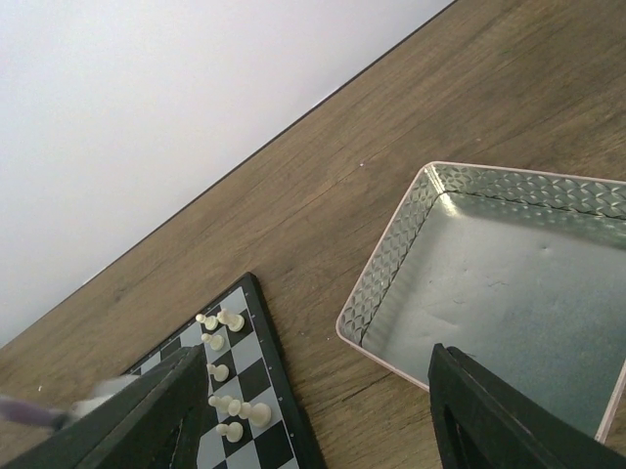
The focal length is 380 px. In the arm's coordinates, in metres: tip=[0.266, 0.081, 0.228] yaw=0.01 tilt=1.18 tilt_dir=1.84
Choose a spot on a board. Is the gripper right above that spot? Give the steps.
Board: at (284, 445)
Spot straight below the gripper: (501, 467)
Gap right in the picture ~ -0.155 m
Gap up in the picture ~ 0.024 m
Picture right, in the arm's axes = (cos(yaw), sin(yaw)) = (cos(0.01), sin(0.01)) = (1.000, 0.010)
Picture up, in the arm's axes = (-sin(yaw), cos(yaw)) = (-0.010, 1.000)
Move = gap right * picture right + gap up * picture up = -0.155 * (1.000, 0.010) + 0.024 * (-0.010, 1.000) = (-0.155, 0.022) m
Target = tip + move = (0.266, 0.081) + (-0.155, 0.022) = (0.111, 0.103) m
Length of the move = sqrt((-0.155)**2 + 0.022**2) = 0.157 m
Lined up (within 0.02 m)? 0.157 >= 0.02, so no
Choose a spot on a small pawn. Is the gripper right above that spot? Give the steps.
Small pawn: at (233, 430)
Spot straight below the gripper: (501, 467)
Gap right in the picture ~ -0.206 m
Gap up in the picture ~ 0.038 m
Picture right, in the arm's axes = (cos(yaw), sin(yaw)) = (cos(0.01), sin(0.01)) = (1.000, 0.010)
Picture up, in the arm's axes = (-sin(yaw), cos(yaw)) = (-0.010, 1.000)
Move = gap right * picture right + gap up * picture up = -0.206 * (1.000, 0.010) + 0.038 * (-0.010, 1.000) = (-0.206, 0.036) m
Target = tip + move = (0.266, 0.081) + (-0.206, 0.036) = (0.060, 0.117) m
Length of the move = sqrt((-0.206)**2 + 0.036**2) = 0.209 m
Lined up (within 0.02 m)? 0.209 >= 0.02, so no
